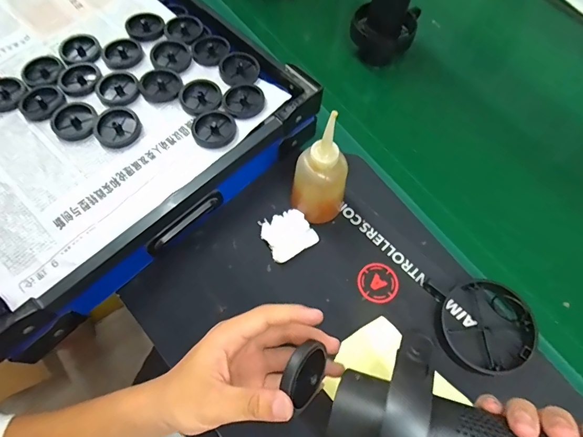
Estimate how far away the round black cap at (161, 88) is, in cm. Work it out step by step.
Opposite edges: (139, 85), (183, 85)
Physical size ≈ 5.9 cm
Size in pixels = 183 - 139 = 44 px
Focal length ≈ 380 px
Depth = focal length · physical size / size in pixels = 380 · 5.9 / 44 = 51.0 cm
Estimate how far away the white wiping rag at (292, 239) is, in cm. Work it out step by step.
Opposite edges: (272, 257), (316, 232)
Physical size ≈ 6.2 cm
Size in pixels = √((316 - 272)² + (257 - 232)²) = 51 px
Depth = focal length · physical size / size in pixels = 380 · 6.2 / 51 = 46.2 cm
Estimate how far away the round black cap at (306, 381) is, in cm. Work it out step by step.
Opposite edges: (318, 341), (294, 414)
Physical size ≈ 5.7 cm
Size in pixels = √((318 - 294)² + (414 - 341)²) = 77 px
Depth = focal length · physical size / size in pixels = 380 · 5.7 / 77 = 28.1 cm
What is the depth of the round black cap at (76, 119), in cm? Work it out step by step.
Opposite edges: (50, 121), (95, 121)
Physical size ≈ 5.7 cm
Size in pixels = 95 - 50 = 45 px
Depth = focal length · physical size / size in pixels = 380 · 5.7 / 45 = 48.1 cm
